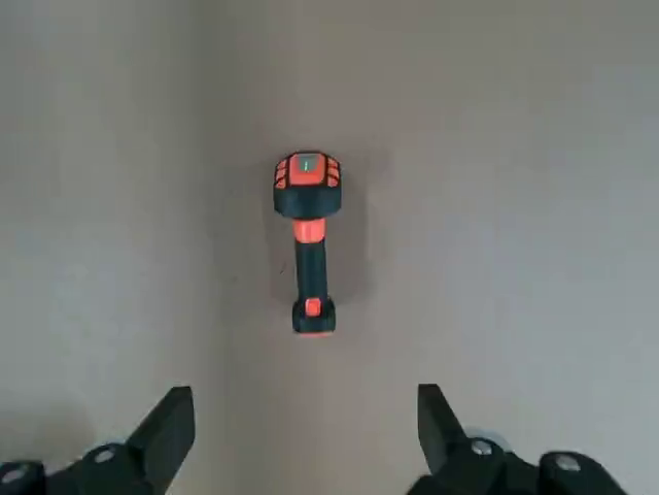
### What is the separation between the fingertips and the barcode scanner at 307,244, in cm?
25.3 centimetres

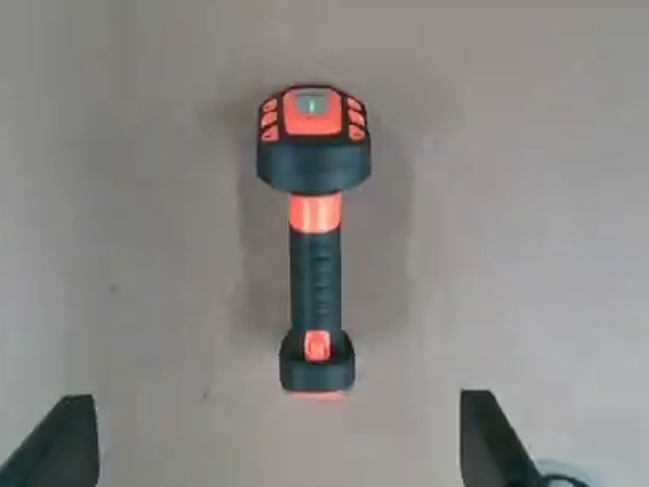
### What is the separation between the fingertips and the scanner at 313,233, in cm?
22.2 centimetres

